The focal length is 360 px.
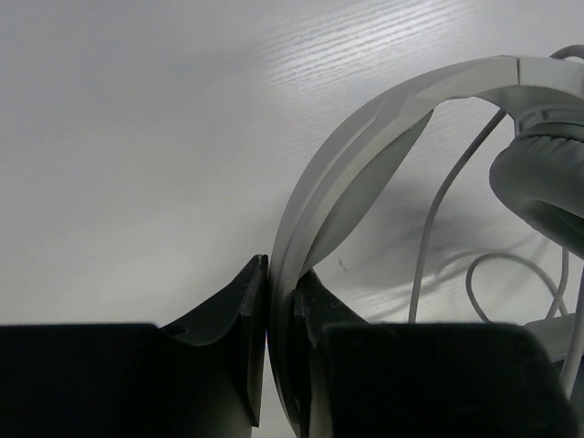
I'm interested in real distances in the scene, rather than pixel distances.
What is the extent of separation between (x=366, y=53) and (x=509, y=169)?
163 millimetres

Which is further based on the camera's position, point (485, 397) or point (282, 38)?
point (282, 38)

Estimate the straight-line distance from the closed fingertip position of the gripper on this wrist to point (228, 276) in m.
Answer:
0.15

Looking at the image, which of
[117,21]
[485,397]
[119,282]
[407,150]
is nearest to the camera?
[485,397]

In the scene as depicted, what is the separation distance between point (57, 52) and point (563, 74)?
30.8 centimetres

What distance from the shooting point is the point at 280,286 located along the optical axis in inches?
4.40

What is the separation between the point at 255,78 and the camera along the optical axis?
26.7 centimetres

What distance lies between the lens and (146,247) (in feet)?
0.93

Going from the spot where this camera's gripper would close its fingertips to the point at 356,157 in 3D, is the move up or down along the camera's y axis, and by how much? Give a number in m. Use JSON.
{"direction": "up", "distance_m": 0.036}

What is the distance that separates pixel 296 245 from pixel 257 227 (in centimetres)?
17.9

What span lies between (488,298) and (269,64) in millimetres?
261

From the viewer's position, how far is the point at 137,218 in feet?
0.92

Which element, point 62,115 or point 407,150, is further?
point 62,115

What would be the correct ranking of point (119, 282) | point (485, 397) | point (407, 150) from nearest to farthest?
point (485, 397) → point (407, 150) → point (119, 282)

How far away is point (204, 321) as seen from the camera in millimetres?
82

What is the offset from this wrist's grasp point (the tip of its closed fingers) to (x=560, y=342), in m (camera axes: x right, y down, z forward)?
(0.138, 0.043, 0.026)

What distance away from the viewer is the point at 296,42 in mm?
264

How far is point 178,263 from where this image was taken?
28.7 cm

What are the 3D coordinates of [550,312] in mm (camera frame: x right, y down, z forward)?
(220, 76, 304)

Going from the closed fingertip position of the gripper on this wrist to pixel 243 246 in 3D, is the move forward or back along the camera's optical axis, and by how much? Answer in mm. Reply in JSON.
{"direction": "forward", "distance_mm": 138}

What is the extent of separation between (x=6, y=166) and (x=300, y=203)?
275 millimetres

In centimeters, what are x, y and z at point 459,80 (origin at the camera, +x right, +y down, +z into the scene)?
(5.0, -4.4, 10.8)

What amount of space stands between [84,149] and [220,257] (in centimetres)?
13.3

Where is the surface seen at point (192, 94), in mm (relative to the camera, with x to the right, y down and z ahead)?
(-76, -97, 267)

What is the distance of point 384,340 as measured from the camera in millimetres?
33

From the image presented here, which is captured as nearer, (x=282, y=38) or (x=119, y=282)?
(x=282, y=38)

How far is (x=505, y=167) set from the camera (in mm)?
150
